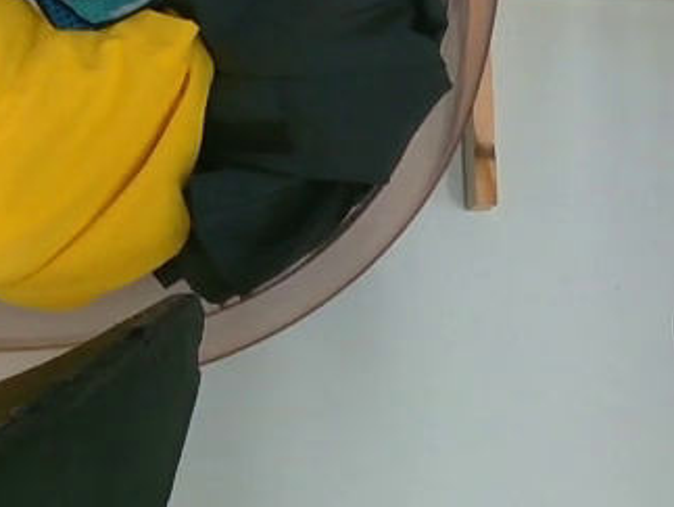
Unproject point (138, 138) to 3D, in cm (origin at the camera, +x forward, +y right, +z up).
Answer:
(33.6, -7.9, 4.7)

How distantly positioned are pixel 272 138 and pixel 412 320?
137 mm

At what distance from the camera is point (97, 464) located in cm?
11.1

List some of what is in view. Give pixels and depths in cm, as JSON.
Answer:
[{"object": "counter", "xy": [462, 499], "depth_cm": 42.0}, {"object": "basket", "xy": [399, 228], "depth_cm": 33.4}]

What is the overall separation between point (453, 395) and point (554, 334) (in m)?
0.06

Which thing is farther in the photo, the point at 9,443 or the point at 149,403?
the point at 149,403

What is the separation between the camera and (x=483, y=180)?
1.377ft

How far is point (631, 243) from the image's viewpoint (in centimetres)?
44.2

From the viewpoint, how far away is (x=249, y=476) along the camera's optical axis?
1.363 ft

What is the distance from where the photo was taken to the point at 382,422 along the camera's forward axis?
423 millimetres

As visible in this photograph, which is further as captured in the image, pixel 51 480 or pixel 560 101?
pixel 560 101

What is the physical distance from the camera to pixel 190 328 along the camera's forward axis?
14.9 centimetres

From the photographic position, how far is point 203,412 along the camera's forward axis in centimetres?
41.7

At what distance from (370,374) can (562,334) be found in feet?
0.35

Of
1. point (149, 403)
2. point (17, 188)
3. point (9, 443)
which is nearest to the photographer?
point (9, 443)

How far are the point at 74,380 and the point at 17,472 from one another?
0.053 ft

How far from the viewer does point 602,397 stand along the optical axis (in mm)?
431

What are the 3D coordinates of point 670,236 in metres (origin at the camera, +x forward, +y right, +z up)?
(0.444, 0.190, 0.010)
